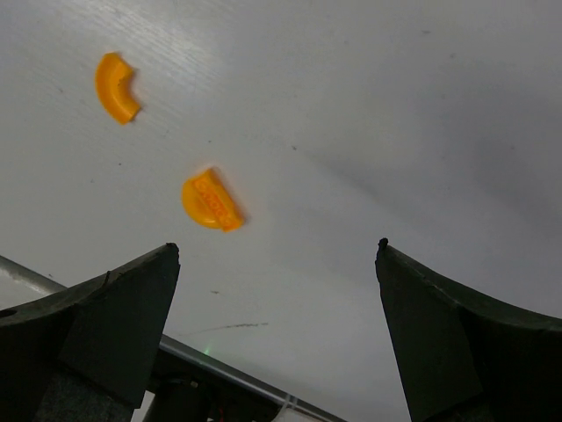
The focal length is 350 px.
Is the tool tip left of the metal rail @ (x=219, y=365)? True or false? -> false
How much reach is still needed along the approach axis to get level with the metal rail @ (x=219, y=365)? I need it in inches. -> I'd say 1.0 in.
